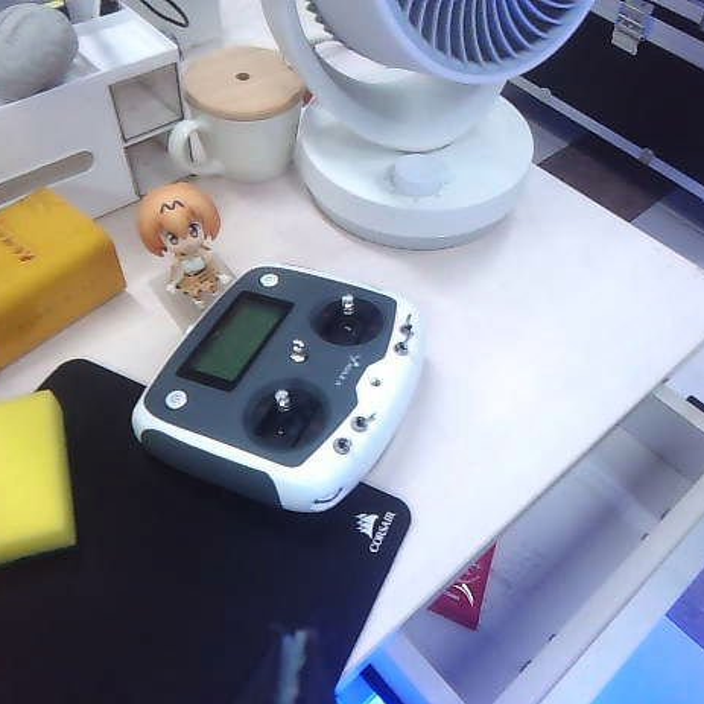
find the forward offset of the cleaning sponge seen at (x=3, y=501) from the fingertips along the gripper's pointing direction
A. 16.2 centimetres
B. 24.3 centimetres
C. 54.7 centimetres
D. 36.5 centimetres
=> B
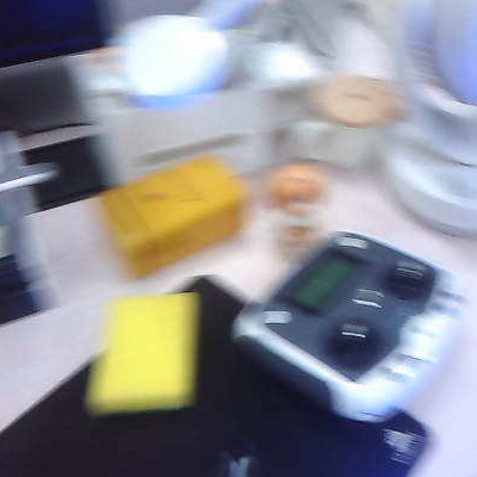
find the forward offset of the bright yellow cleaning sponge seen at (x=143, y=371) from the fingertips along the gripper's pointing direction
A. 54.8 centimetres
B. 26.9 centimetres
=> B
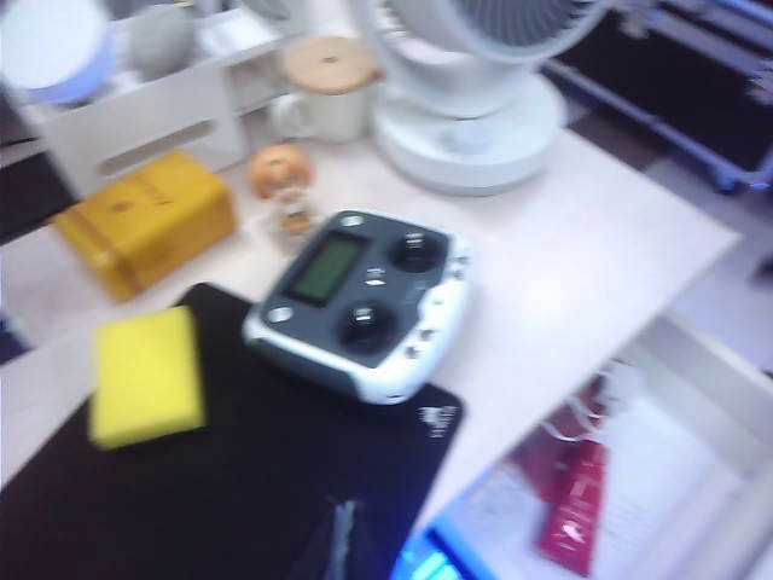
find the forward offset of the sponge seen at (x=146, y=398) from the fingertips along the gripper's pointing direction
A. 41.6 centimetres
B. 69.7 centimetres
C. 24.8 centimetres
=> C
